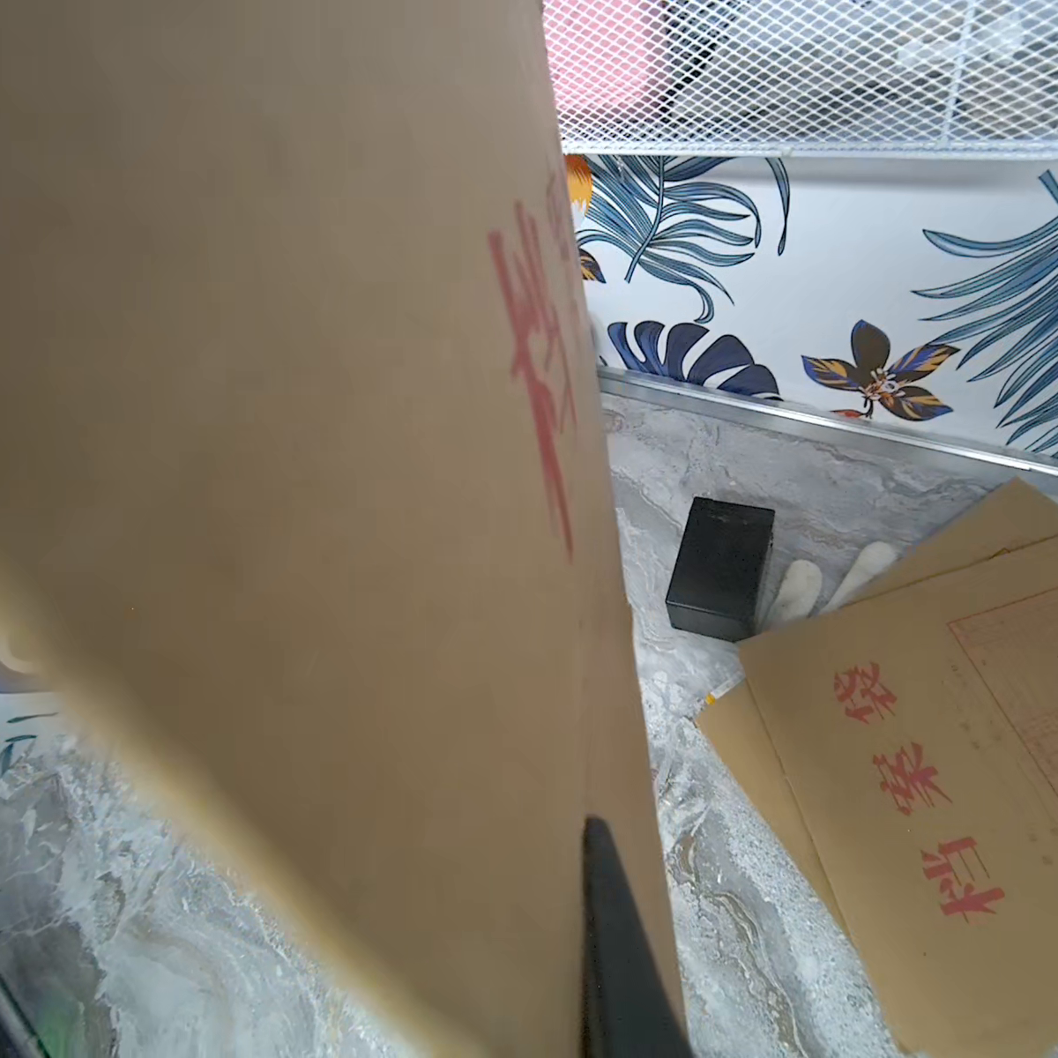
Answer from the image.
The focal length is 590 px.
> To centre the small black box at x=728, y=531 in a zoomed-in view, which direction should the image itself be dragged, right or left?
Left.
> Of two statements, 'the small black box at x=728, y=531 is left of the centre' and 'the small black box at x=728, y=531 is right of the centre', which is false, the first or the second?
The first.
